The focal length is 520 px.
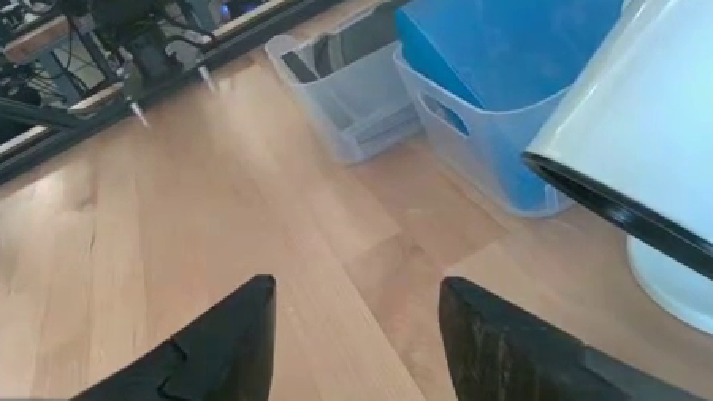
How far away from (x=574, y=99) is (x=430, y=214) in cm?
16.1

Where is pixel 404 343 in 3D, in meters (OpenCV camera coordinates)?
(0.025, 0.077, 0.278)

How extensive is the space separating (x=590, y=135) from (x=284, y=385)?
0.20 meters

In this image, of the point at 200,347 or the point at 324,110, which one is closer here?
the point at 200,347

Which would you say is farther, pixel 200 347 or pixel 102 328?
pixel 102 328

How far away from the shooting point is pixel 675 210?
15.7 centimetres

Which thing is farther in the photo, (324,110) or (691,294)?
(324,110)

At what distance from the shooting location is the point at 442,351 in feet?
0.88

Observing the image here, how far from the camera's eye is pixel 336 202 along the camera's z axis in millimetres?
392

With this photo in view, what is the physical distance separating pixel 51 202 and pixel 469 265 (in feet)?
1.63

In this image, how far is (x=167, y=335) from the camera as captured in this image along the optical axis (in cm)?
33.8

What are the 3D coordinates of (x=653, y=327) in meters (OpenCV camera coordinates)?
(0.135, 0.058, 0.245)

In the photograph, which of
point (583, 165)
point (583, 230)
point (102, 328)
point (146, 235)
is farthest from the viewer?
point (146, 235)

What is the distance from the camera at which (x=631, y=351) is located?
0.786 ft

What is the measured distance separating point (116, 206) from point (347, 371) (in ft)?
1.13

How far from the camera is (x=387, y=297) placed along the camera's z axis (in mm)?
306

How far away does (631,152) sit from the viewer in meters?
0.16

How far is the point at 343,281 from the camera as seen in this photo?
0.33 meters

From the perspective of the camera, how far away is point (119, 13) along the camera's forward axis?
0.64 metres

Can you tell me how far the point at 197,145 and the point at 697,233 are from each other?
48.4 cm

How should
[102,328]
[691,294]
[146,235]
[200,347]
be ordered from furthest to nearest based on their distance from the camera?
[146,235]
[102,328]
[691,294]
[200,347]

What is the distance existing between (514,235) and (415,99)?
0.378 ft

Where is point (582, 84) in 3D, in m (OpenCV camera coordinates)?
(0.083, -0.043, 0.200)
